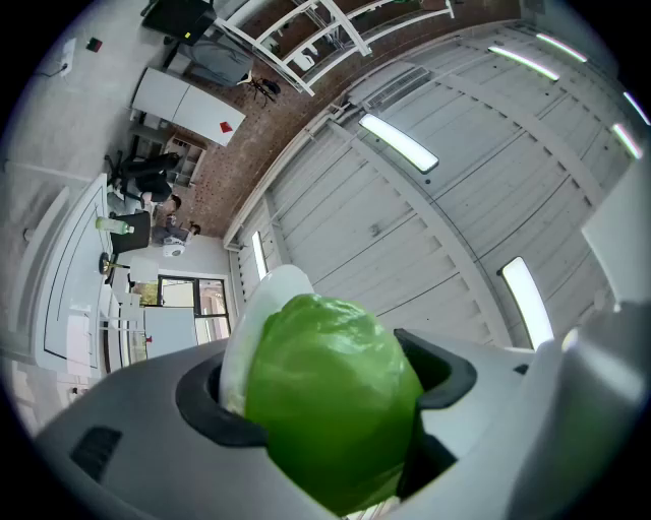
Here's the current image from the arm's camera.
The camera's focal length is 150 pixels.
Input: which one closer to camera, pixel column 286, row 176 or pixel column 250, row 149? Reply in plain English.
Output: Of pixel column 250, row 149 and pixel column 286, row 176, the one nearer the lens is pixel column 250, row 149.
Input: What's the camera depth reading for pixel column 437, row 135 in m? Reply in plain English.
Output: From the lens, pixel column 437, row 135 is about 1.31 m away.
Input: what depth is pixel column 425, row 300 at
(in m) Reply in plain English.
Output: The estimated depth of pixel column 425, row 300 from the camera is 1.30 m.
Input: Compute the depth of pixel column 382, row 175 in camera coordinates. (in m) Reply in plain English.
Output: In this image, the depth of pixel column 382, row 175 is roughly 1.69 m.
Input: Please report the distance between the lens and pixel column 211, row 215. (in m) Reply in plain English.
Output: The depth of pixel column 211, row 215 is 2.97 m.
Input: Estimate the distance between the camera and pixel column 318, row 287. (in m) Reply in plain English.
Output: Measured from the camera, pixel column 318, row 287 is 2.05 m away.
